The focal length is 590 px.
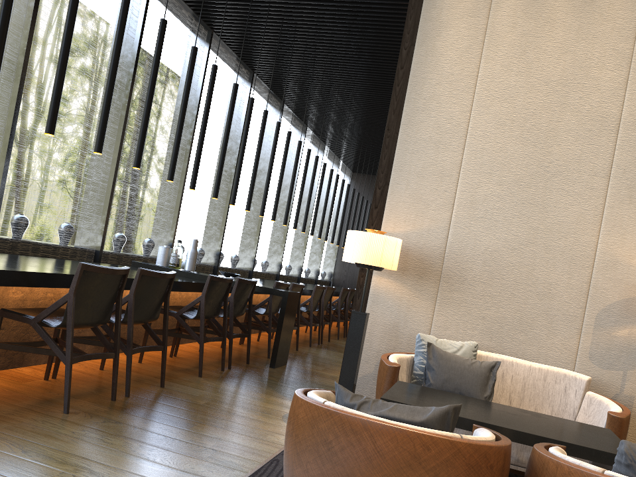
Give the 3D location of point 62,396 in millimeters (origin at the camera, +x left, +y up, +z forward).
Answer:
(1523, -941, 3459)

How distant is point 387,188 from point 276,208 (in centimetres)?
402

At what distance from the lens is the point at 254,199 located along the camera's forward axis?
1055 centimetres

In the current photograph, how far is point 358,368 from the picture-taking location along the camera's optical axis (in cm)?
392

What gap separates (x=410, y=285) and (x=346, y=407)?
2341 millimetres

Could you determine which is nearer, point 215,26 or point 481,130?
point 481,130

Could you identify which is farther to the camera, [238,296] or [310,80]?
[310,80]

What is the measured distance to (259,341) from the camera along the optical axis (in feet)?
24.2

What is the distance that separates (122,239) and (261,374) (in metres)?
2.76

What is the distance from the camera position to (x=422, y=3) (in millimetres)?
4358

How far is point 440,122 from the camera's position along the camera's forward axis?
13.9ft

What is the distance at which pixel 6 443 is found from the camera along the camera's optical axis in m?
2.58

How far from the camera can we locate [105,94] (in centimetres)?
445

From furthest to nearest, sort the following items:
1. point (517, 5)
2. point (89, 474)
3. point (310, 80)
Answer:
1. point (310, 80)
2. point (517, 5)
3. point (89, 474)

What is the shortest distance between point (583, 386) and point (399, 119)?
2.19 meters

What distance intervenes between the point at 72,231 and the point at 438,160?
155 inches

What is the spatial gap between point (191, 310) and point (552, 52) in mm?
3486

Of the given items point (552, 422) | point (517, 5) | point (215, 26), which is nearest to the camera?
point (552, 422)

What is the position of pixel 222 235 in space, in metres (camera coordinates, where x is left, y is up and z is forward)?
(1.52, 0.04, 9.39)

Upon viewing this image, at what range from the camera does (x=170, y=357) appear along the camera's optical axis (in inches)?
206

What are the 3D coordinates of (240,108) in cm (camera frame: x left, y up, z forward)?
(124, 207, 953)

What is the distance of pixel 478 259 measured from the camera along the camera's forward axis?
4.06 meters

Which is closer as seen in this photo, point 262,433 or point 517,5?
point 262,433
